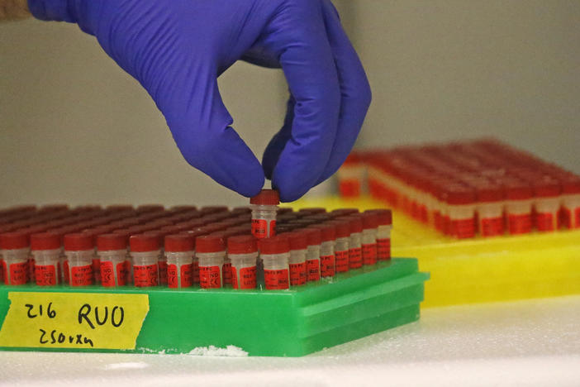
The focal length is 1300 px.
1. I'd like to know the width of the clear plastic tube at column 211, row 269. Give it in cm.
approximately 1.0 centimeters
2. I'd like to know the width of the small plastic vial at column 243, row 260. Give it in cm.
approximately 1.1 centimeters
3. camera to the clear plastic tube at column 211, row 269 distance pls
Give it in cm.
approximately 54.6 centimeters
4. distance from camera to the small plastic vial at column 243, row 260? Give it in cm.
approximately 54.3 centimeters
